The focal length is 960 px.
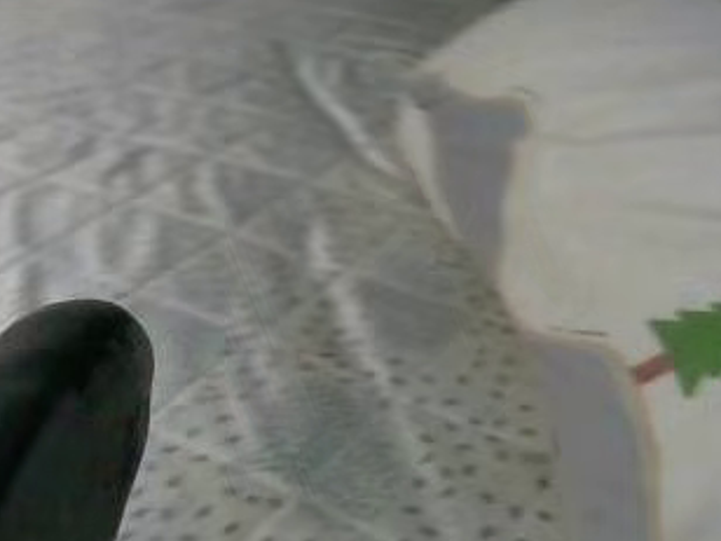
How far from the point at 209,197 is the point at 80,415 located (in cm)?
65.7

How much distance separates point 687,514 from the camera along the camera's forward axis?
335 millimetres

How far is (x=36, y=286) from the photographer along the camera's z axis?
24.77 inches

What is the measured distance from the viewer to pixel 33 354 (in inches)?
3.29

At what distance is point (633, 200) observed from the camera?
0.418m

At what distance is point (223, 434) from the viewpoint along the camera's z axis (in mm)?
496

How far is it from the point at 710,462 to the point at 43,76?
2.655ft

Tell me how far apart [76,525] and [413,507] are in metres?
0.383

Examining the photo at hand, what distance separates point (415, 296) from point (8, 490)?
542 millimetres

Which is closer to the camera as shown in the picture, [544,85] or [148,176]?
[544,85]

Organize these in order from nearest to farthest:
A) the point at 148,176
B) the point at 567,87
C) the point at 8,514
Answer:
the point at 8,514
the point at 567,87
the point at 148,176

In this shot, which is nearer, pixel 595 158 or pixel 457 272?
pixel 595 158

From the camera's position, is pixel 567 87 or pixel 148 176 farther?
pixel 148 176

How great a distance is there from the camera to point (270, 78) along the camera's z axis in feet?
3.066

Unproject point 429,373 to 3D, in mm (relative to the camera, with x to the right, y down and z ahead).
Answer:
(40, 59, 540)

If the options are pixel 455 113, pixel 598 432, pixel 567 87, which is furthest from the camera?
pixel 455 113

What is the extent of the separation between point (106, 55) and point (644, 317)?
76.0cm

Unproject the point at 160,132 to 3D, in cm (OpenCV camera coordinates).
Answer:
(-17.2, -11.9, 83.5)

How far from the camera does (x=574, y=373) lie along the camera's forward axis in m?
0.420

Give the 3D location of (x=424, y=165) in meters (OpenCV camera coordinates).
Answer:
(0.045, -0.073, 0.663)

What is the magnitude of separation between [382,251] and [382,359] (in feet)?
0.403

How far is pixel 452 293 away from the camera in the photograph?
0.609 meters

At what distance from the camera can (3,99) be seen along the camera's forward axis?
91.2 cm
